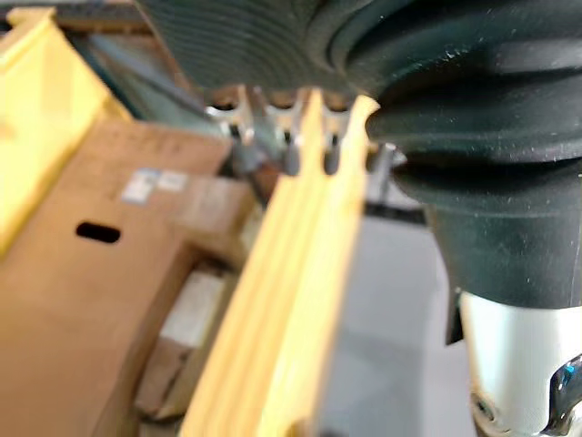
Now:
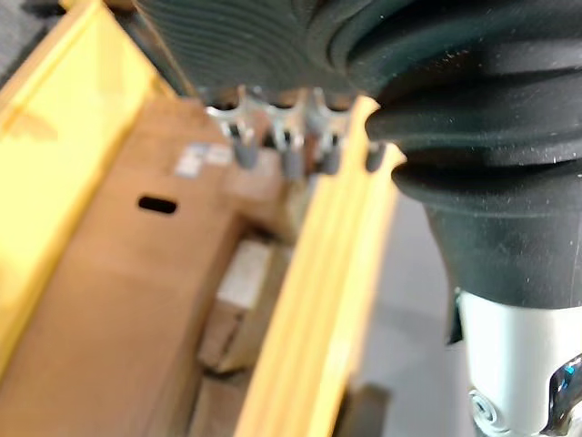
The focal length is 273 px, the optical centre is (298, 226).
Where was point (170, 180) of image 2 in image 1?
[115, 206]
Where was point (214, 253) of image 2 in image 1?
[158, 286]
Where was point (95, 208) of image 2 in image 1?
[26, 234]
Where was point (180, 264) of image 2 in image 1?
[119, 299]
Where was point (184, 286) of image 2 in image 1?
[122, 324]
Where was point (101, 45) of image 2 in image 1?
[48, 63]
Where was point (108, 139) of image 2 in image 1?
[49, 160]
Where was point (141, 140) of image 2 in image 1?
[86, 163]
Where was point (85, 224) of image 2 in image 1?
[13, 253]
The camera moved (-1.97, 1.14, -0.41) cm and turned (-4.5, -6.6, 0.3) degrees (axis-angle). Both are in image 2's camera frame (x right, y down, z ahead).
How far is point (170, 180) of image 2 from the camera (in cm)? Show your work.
Same point in image 1: (115, 206)
Lens distortion: small
Corrected for the turn = (115, 206) rotated by (4.5, 6.6, -0.3) degrees = (156, 187)
Disparity in x = 156 - 170 = -14 px
Pixels from centre = 156 - 298 = -142 px
Depth = (focal length * move right - pixels from centre * move ahead) / disparity = (273 * (-1.97) - (-142) * (-0.41)) / (-14) = (-537.81 - 58.22) / (-14) = -596.03 / (-14) = 42.6 cm
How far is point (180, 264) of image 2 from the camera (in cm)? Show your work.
Same point in image 1: (119, 299)
Lens distortion: small
Corrected for the turn = (119, 299) rotated by (4.5, 6.6, -0.3) degrees = (164, 273)
Disparity in x = 164 - 180 = -16 px
Pixels from centre = 164 - 298 = -134 px
Depth = (focal length * move right - pixels from centre * move ahead) / disparity = (273 * (-1.97) - (-134) * (-0.41)) / (-16) = (-537.81 - 54.94) / (-16) = -592.75 / (-16) = 37.0 cm
